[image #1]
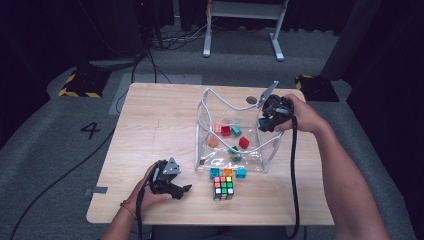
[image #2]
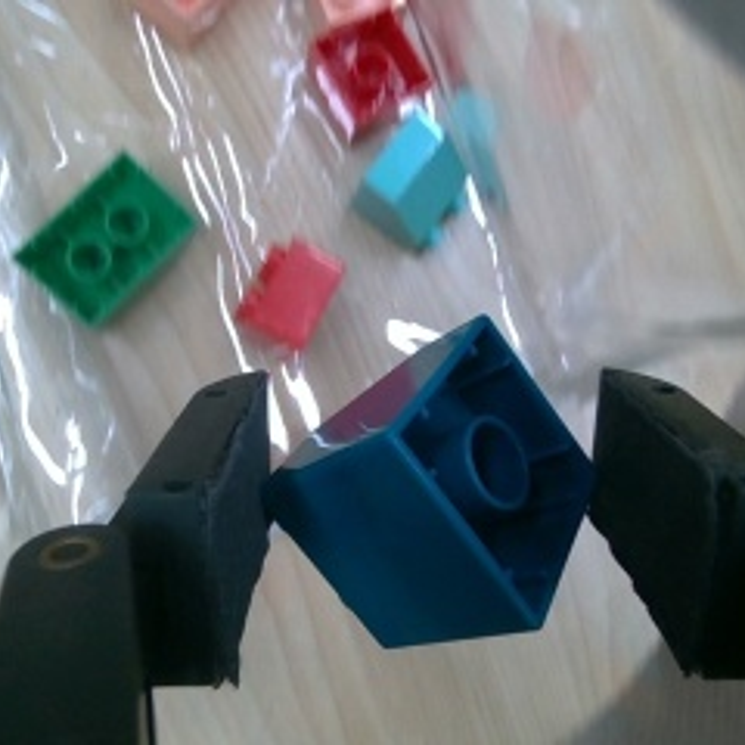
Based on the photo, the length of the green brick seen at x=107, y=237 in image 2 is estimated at 1.8 inches.
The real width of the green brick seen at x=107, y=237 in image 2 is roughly 1.3 inches.
